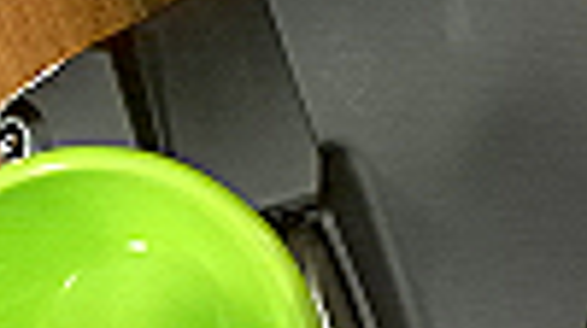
The estimated depth of the bright green bowl at (85, 301) from the camera is 16 cm.
Point (32, 137) lies at roughly 60 cm from the camera.
Point (560, 225) appears at a camera distance of 40 cm.
